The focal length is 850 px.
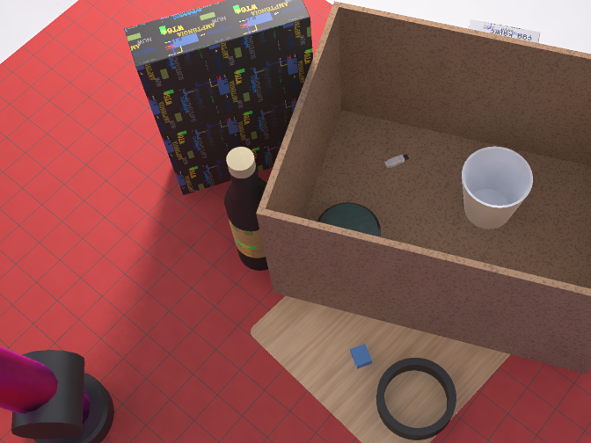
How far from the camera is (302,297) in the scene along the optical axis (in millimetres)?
1078

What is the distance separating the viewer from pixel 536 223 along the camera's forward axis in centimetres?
111.2

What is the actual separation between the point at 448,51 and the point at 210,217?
38.3cm

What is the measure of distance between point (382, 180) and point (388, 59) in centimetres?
17.0

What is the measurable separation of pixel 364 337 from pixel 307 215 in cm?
18.5

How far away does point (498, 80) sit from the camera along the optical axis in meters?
1.05

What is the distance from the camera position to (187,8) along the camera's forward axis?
1.32 m

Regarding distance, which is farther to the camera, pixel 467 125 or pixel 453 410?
pixel 467 125

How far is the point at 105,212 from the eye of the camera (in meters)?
1.16

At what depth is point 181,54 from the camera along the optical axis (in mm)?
921

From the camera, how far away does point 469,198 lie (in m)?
1.05

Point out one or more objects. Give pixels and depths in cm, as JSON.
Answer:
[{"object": "box", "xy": [223, 82], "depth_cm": 98.5}, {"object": "bottle", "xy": [245, 207], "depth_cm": 97.2}, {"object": "plug", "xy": [396, 161], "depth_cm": 115.8}, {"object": "cup", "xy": [494, 185], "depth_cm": 112.7}]

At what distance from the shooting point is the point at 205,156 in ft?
3.62

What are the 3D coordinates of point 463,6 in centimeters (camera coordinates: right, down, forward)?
(41.4, -53.1, 208.3)

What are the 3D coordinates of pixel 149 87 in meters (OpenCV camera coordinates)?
(-0.161, -0.149, 0.952)

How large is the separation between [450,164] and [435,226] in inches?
3.86
